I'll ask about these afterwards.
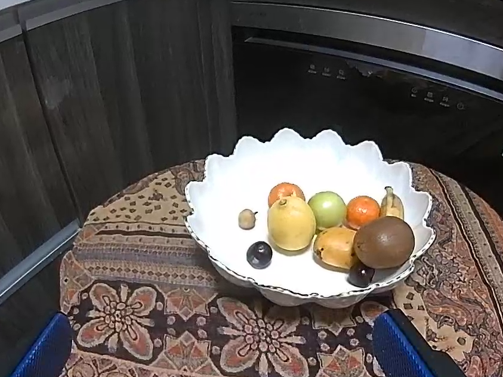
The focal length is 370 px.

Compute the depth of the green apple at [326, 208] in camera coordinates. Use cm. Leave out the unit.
41.5
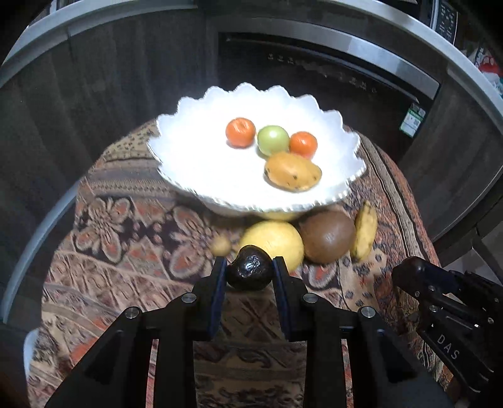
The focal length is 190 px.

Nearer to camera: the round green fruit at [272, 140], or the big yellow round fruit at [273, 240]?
big yellow round fruit
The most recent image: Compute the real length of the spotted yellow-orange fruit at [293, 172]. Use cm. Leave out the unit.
7.1
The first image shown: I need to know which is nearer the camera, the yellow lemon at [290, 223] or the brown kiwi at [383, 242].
brown kiwi
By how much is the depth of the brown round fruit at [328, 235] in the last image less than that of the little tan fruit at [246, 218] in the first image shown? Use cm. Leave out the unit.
26.7
